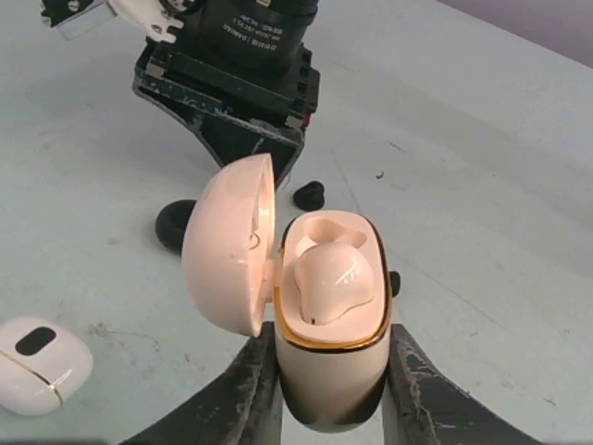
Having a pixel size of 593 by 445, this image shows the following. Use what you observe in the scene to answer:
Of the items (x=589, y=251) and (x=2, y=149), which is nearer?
(x=589, y=251)

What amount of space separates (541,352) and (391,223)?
13.6 cm

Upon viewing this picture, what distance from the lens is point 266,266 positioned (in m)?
0.11

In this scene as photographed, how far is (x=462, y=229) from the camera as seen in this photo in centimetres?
42.4

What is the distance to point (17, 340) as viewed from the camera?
29.3 centimetres

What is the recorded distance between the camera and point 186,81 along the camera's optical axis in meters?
0.34

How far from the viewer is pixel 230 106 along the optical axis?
34.4 cm

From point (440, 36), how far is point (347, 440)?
525mm

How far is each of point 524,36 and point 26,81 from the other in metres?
0.58

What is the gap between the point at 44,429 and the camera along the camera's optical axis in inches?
11.20

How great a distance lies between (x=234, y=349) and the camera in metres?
0.33

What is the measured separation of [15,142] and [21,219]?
87 mm

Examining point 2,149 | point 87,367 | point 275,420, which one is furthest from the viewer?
point 2,149

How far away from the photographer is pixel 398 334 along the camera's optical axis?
0.439ft

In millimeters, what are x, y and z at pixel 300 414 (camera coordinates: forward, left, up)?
(114, -1, -38)

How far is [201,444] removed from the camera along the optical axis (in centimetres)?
7.5

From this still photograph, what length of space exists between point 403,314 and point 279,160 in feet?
0.40

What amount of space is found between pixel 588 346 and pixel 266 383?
12.31 inches

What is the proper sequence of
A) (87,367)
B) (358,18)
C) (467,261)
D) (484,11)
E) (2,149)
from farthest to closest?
(484,11), (358,18), (2,149), (467,261), (87,367)

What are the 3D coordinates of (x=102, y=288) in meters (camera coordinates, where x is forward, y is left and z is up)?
(0.354, 0.112, -0.039)

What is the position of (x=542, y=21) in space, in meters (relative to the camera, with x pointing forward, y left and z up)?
(0.725, -0.306, 0.249)

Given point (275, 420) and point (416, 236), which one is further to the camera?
point (416, 236)

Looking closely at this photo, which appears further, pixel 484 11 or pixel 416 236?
pixel 484 11
